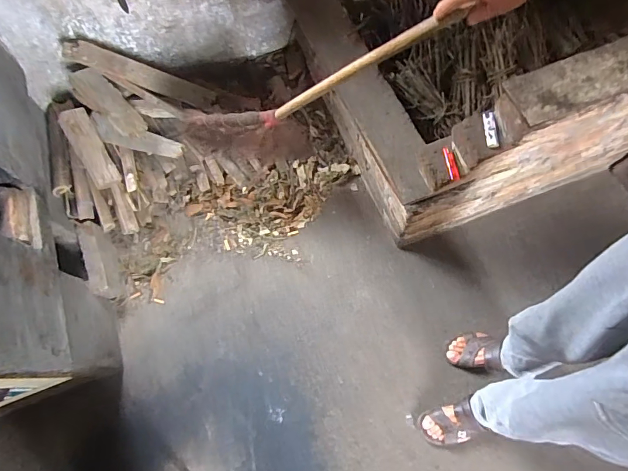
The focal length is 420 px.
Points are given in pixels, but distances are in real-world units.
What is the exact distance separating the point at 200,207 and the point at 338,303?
57.5 centimetres

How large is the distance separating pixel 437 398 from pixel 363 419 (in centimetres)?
22.1

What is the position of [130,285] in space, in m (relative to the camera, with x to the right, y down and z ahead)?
(-0.603, 0.164, 1.372)

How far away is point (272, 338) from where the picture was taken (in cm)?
129.2

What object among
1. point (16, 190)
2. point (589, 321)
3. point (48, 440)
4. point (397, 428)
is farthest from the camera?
point (48, 440)

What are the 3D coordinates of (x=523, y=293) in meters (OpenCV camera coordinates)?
(0.668, 0.184, 1.332)

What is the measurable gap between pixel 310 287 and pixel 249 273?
0.208 metres

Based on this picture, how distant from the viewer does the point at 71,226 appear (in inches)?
51.92

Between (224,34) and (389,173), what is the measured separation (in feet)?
2.772

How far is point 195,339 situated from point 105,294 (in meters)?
0.319

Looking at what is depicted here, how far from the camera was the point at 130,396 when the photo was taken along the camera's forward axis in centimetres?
126.2

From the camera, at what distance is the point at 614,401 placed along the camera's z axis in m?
0.493

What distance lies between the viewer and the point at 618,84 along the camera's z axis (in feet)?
2.767

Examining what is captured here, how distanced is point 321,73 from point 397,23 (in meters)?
0.282

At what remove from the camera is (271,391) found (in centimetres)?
125.3

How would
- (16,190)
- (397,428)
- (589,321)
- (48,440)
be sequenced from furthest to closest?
(48,440) → (397,428) → (16,190) → (589,321)

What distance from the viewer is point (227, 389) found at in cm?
125.4

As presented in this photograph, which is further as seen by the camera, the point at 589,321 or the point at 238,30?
the point at 238,30

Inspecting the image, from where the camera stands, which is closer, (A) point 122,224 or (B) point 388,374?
(B) point 388,374

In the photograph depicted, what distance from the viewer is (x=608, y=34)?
1250 millimetres

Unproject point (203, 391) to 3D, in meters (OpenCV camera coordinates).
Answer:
(-0.331, 0.468, 1.254)

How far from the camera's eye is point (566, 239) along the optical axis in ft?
4.535
